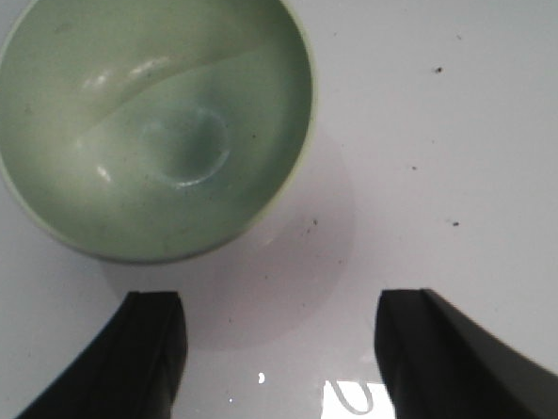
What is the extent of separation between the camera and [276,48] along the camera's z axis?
216mm

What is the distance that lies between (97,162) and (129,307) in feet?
0.525

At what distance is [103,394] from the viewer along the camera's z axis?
82 millimetres

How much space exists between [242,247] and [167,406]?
14.4cm

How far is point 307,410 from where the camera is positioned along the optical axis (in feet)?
0.745

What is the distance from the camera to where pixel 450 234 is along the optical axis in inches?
9.44

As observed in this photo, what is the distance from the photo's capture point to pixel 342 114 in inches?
9.87

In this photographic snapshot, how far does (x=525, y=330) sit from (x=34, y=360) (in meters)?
0.242

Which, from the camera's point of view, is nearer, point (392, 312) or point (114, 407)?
point (114, 407)

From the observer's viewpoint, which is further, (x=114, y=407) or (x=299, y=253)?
(x=299, y=253)

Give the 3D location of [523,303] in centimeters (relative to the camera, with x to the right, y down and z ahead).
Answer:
(12.1, 4.6, 23.4)

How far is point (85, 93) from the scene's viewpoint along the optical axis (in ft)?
0.770

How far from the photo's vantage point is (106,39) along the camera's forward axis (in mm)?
230

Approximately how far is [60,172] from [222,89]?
9.2 cm

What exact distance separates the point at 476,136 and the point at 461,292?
82 mm

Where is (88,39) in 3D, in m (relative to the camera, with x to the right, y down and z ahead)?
(-0.093, -0.084, 0.226)

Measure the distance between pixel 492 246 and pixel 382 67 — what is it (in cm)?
11.0

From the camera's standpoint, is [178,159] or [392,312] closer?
[392,312]

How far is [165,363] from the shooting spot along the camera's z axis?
0.096 meters

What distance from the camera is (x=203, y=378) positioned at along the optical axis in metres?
0.230

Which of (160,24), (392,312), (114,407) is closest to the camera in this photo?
(114,407)

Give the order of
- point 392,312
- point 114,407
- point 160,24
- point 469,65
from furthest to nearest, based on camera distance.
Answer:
point 469,65
point 160,24
point 392,312
point 114,407

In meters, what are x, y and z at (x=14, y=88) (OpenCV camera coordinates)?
(-0.117, -0.054, 0.204)
